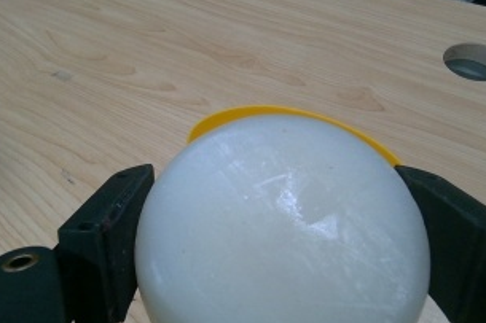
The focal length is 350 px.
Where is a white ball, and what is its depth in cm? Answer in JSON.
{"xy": [282, 249], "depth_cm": 6.6}
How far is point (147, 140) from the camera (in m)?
0.272
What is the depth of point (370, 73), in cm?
29.3
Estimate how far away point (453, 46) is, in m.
0.306
